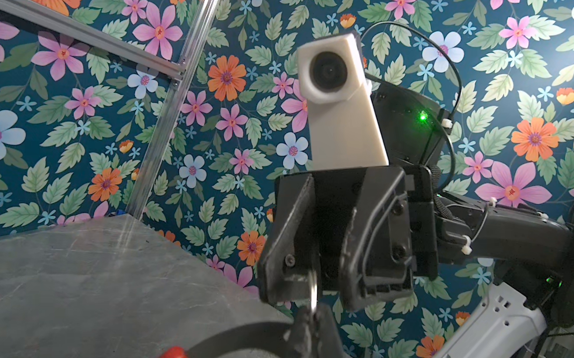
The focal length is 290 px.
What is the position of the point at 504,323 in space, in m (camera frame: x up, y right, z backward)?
(-0.175, 0.283, -0.367)

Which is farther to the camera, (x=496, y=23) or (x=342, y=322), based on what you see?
(x=342, y=322)

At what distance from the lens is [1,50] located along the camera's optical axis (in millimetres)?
511

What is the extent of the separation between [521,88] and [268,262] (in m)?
0.717

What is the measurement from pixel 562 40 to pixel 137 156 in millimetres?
1054

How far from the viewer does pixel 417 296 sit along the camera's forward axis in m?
0.680

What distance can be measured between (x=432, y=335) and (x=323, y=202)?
66.7cm

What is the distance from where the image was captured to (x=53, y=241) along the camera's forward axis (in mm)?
653

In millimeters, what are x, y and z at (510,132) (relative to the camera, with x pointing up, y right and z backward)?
(95, 489, -586)

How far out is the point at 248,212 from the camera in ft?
2.669

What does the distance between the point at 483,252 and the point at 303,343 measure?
0.892 feet

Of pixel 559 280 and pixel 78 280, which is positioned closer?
pixel 559 280

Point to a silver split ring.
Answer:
(313, 294)

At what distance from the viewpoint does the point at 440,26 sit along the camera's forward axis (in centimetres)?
61.8

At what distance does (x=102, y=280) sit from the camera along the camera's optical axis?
1.988 ft

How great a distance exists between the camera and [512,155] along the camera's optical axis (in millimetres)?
589

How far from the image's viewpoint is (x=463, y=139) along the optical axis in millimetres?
620

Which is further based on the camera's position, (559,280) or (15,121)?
(15,121)
